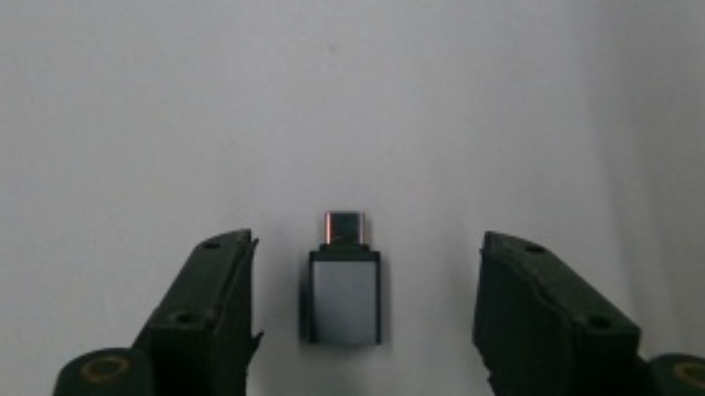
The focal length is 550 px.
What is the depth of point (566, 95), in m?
0.119
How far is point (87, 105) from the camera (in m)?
0.123
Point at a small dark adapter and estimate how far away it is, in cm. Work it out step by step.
Position in the image: (343, 262)
Opposite edges: (342, 211), (342, 343)
Size in the image = 343 − 211 = 132 px
Actual size ≈ 2.7 cm
Distance from the camera = focal length × actual size ÷ size in the image = 550 × 2.7 ÷ 132 = 11.2 cm
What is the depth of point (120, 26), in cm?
12.5
